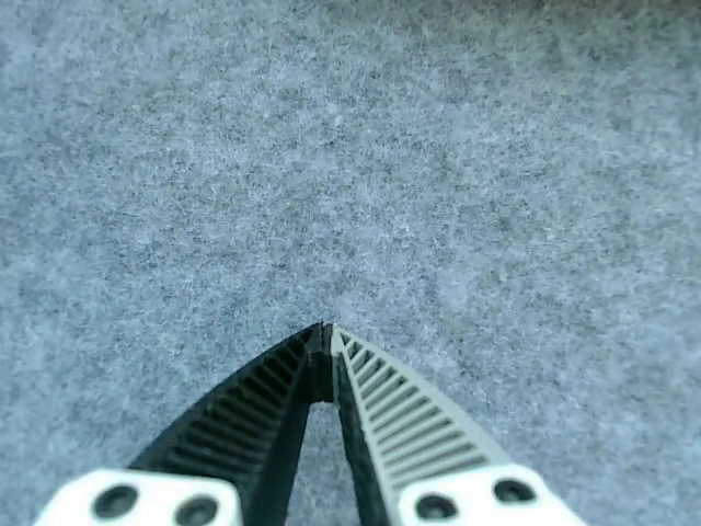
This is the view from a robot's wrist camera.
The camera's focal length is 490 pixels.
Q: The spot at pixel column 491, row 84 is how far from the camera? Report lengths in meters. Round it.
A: 0.13 metres
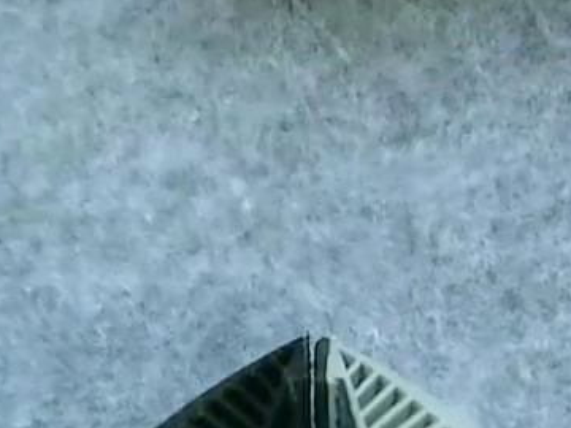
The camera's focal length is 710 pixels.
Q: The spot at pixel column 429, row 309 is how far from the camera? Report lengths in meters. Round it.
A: 0.13 metres
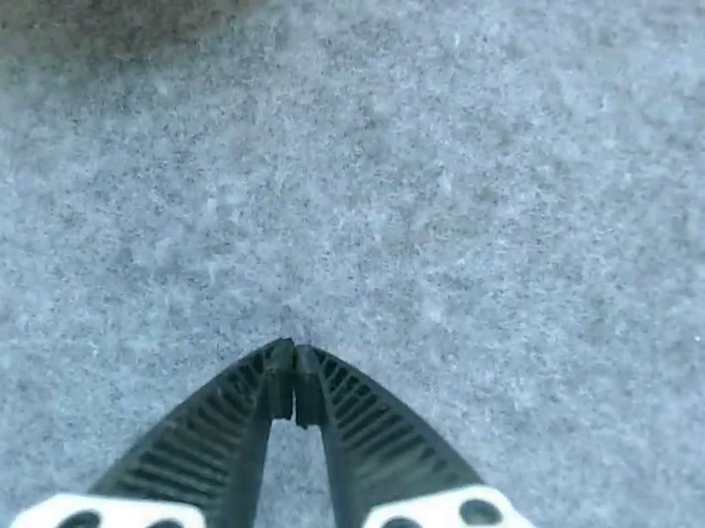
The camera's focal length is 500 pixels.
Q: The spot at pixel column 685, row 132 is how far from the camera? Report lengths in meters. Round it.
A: 0.16 metres
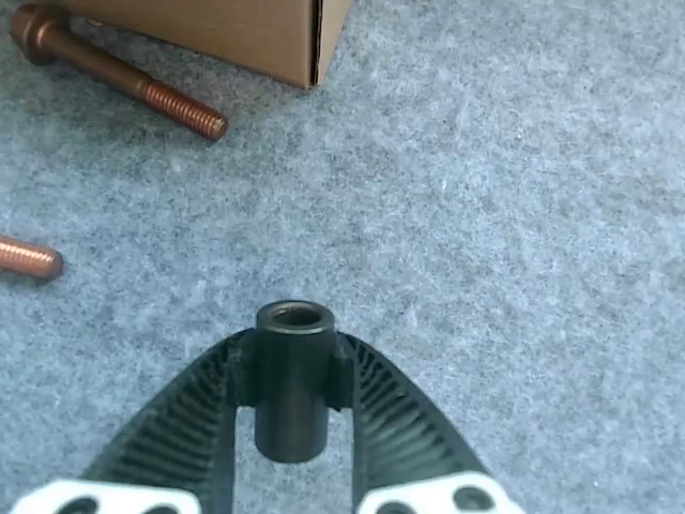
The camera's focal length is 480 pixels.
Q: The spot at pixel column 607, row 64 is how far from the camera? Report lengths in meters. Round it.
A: 0.18 metres
